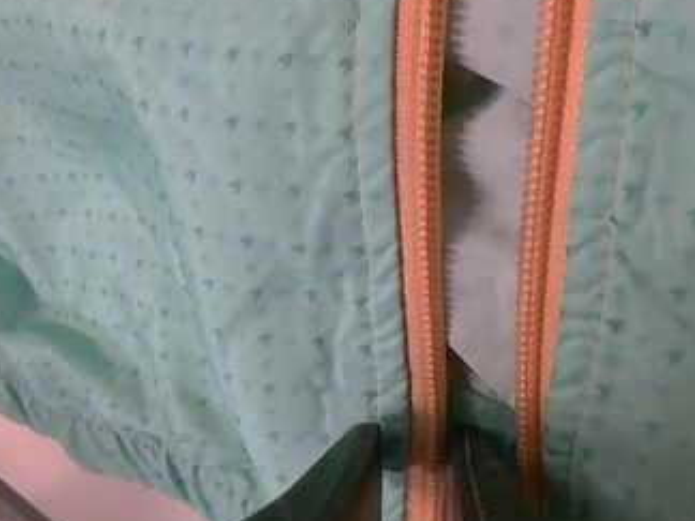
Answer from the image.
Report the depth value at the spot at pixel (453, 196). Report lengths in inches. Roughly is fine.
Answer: Roughly 5 in.
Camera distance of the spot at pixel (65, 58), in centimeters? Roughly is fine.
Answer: Roughly 17 cm.
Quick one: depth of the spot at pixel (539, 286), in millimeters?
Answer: Roughly 111 mm.
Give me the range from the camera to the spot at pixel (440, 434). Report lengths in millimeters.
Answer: Roughly 137 mm.
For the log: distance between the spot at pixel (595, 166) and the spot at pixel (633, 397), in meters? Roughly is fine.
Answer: Roughly 0.03 m.
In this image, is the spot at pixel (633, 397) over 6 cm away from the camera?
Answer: Yes.
